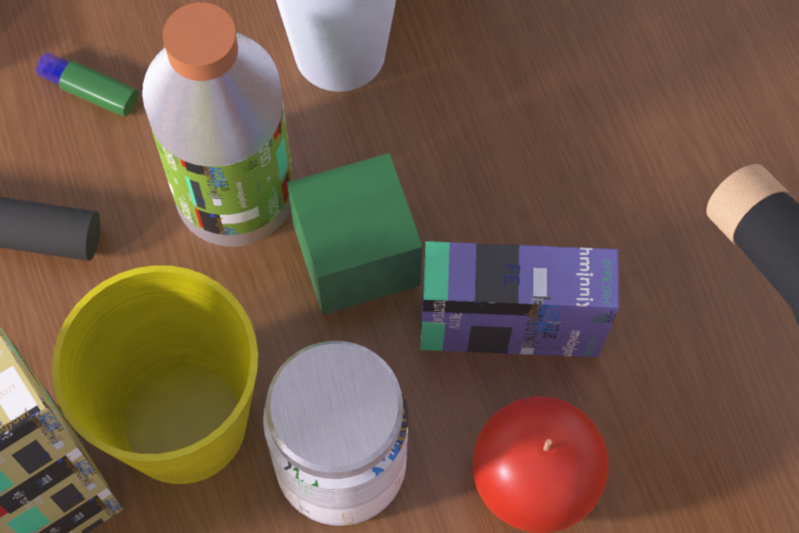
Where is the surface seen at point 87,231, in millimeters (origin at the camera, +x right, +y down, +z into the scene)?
(-151, -17, 728)

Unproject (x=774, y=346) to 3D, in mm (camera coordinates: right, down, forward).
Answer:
(184, 39, 735)

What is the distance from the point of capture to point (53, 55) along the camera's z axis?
78.1cm

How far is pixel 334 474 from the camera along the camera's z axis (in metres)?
0.614

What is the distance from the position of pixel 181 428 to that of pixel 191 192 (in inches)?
4.43

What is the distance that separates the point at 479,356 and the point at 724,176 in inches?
6.31

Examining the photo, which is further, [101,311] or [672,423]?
[672,423]

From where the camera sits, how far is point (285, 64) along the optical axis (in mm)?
791

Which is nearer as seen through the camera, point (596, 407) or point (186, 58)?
point (186, 58)

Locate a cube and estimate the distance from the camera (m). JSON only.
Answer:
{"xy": [356, 233], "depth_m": 0.700}

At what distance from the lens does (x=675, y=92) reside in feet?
2.579

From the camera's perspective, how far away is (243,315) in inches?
25.16

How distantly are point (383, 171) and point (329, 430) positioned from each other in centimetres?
15.0

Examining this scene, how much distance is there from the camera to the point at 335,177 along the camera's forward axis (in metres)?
0.710

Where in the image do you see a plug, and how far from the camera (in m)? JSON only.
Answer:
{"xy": [88, 84], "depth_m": 0.771}

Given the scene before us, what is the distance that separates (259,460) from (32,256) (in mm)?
157

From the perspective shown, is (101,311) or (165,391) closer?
(101,311)

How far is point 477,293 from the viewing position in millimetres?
667

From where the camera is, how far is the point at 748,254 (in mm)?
599
